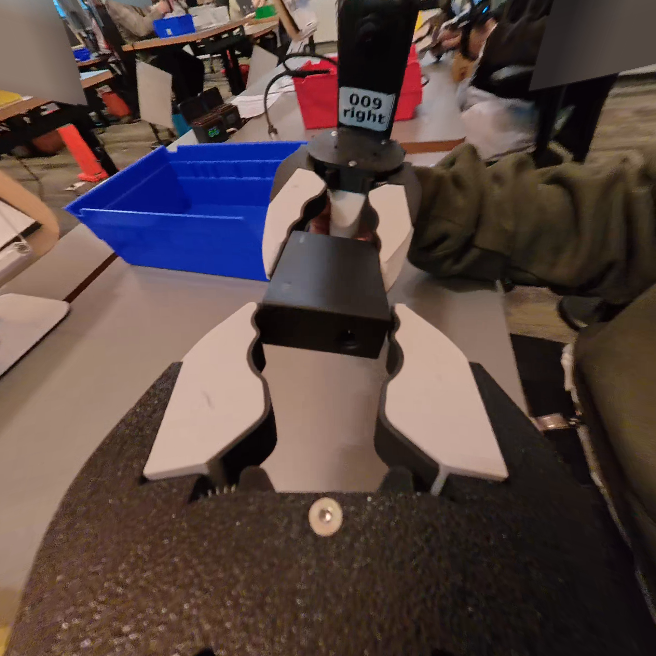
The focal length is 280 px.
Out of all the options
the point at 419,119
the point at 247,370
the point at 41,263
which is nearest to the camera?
the point at 247,370

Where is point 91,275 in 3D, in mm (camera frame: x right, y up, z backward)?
(-383, 85, -447)

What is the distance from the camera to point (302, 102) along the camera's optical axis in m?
0.656

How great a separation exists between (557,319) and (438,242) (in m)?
1.166

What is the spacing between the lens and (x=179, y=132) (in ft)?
9.694

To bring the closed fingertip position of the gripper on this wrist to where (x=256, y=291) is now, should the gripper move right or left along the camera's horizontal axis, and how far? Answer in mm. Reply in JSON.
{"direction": "left", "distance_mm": 97}

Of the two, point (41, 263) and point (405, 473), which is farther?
point (41, 263)

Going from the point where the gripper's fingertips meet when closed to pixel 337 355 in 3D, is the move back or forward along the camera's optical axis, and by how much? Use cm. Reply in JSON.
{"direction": "forward", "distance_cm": 15.0}

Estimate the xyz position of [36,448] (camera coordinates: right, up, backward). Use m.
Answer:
(-0.286, -0.118, -0.269)

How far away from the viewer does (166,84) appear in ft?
8.493

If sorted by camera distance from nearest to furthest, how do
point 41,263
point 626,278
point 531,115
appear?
point 626,278 → point 41,263 → point 531,115

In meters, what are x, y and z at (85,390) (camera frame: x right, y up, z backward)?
(-0.270, -0.069, -0.307)

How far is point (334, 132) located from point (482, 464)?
0.249 meters

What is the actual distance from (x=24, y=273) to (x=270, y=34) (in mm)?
4681

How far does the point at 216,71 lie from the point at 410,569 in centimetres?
708.4

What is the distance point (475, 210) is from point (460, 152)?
6.2 centimetres

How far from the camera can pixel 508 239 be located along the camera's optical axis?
0.273 m

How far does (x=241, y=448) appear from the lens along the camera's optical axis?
65 mm

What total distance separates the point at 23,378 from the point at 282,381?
1.046 feet

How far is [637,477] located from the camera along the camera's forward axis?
173 millimetres

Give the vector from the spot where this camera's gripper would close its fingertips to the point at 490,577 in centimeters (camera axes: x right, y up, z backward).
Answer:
(2.5, -4.9, 10.1)

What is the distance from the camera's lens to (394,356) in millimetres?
101

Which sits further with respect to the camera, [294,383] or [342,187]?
[294,383]

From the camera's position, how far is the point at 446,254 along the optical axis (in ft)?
0.957

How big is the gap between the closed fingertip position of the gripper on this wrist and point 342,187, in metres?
0.125

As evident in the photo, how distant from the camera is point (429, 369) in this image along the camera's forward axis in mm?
86

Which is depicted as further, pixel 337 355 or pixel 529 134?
pixel 529 134
